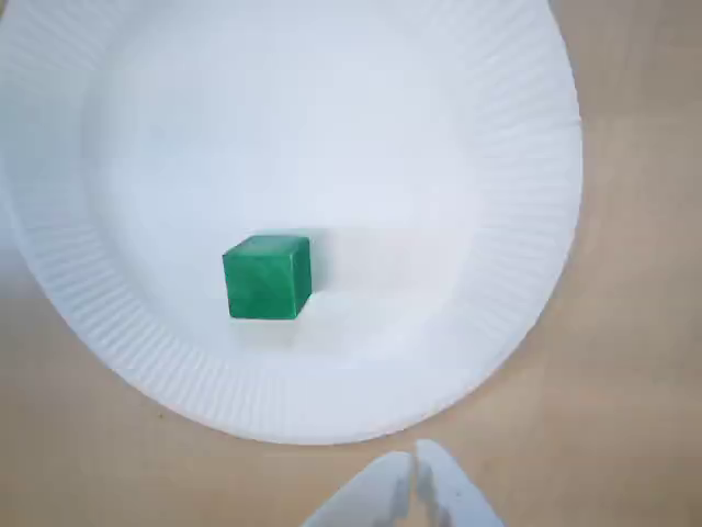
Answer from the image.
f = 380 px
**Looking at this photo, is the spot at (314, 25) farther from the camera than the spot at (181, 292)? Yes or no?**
No

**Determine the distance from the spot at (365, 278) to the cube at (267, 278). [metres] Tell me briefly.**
approx 0.040 m

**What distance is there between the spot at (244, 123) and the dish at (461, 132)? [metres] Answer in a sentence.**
It's about 0.071 m.

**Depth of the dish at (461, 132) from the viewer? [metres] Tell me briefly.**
Approximately 0.123 m.

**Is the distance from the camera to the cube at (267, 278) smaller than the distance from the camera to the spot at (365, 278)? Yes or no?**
Yes

